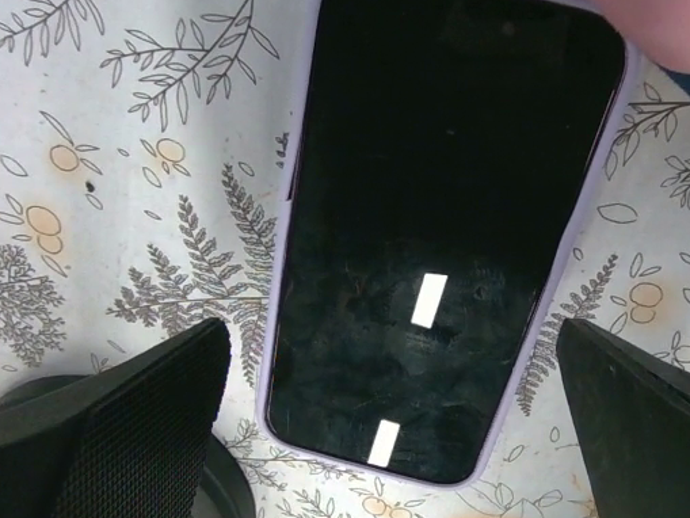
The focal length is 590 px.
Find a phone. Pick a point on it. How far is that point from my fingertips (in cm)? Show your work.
Where the fingertips would meet: at (394, 332), depth ≈ 14.9 cm
Phone: at (469, 67), depth ≈ 13.3 cm
Ahead = object depth − fingertip depth = 13.3 − 14.9 = -1.6 cm
Right of the fingertips ≈ 1.7 cm
Down from the fingertips ≈ -6.2 cm
Straight-line distance = √(ahead² + right² + down²) = √((-1.6)² + 1.7² + (-6.2)²) = 6.6 cm
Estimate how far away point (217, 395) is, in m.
0.14
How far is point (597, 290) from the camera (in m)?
0.17
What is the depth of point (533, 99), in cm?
13.4
